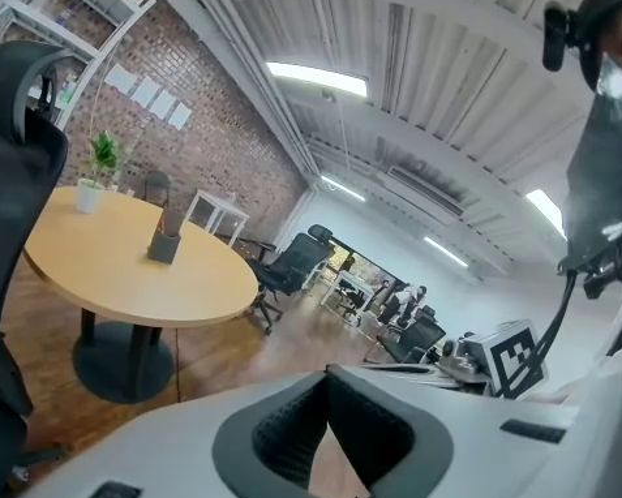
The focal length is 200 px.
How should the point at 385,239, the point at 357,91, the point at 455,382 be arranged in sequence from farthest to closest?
the point at 385,239, the point at 357,91, the point at 455,382

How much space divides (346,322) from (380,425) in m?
3.696

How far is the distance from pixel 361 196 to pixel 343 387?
4727 millimetres

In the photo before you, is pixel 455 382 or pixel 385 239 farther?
pixel 385 239

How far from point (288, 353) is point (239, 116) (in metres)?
3.385

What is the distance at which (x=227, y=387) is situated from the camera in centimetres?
98.9

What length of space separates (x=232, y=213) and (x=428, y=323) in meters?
3.331

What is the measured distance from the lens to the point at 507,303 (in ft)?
9.198

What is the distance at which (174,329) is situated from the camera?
1183mm

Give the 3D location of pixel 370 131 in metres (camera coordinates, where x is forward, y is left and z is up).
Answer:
(2.369, -0.761, 1.576)

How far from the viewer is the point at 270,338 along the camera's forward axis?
5.795 ft

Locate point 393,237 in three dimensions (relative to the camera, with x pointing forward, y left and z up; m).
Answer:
(4.523, -1.972, 0.295)

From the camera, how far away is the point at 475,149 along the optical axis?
5.810ft

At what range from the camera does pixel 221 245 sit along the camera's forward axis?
3.621ft

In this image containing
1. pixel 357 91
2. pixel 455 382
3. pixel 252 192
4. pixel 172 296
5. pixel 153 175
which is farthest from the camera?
pixel 252 192

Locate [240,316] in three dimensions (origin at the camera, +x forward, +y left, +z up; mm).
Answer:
(1845, 712, -659)

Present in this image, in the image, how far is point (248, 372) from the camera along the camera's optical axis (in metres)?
1.208

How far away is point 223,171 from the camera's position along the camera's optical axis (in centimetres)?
317.3

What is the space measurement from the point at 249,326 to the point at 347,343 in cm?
152.0

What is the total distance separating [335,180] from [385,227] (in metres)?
1.685

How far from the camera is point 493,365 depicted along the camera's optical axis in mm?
102

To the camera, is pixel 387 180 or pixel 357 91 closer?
pixel 357 91

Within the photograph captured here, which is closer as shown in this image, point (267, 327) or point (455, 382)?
point (455, 382)
